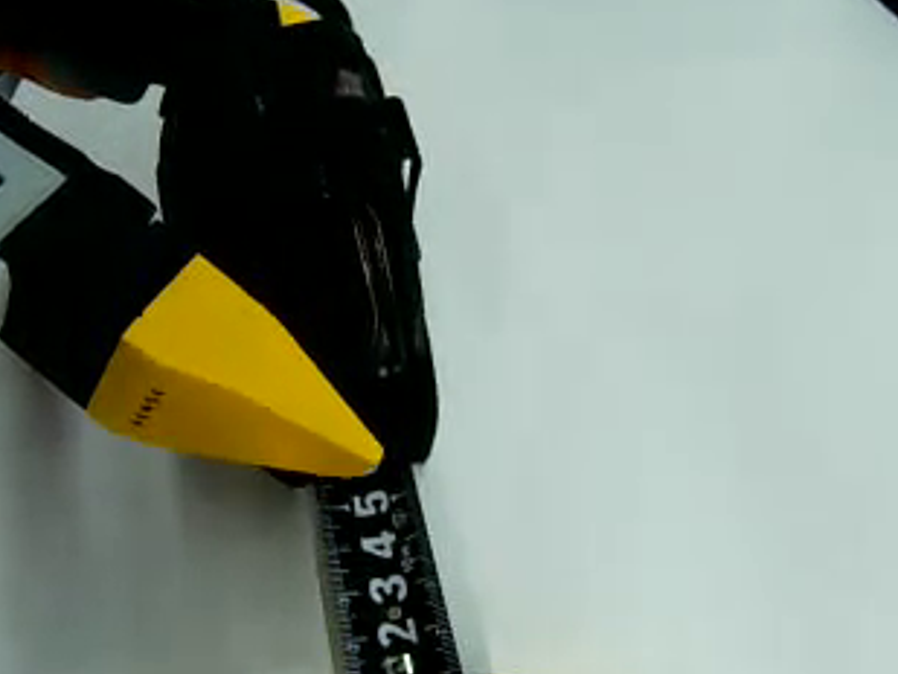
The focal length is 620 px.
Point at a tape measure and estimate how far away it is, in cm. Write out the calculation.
Position in the image: (387, 614)
Opposite edges: (328, 621), (441, 593)
Span in the image = sqrt((441 - 328)^2 + (621 - 593)^2) = 116 px
Real span: about 2.3 cm
Depth = focal length * real span / span in the image = 620 * 2.3 / 116 = 12.3 cm
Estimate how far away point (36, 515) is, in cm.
15.4
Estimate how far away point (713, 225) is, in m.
0.184
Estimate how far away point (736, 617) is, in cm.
12.9
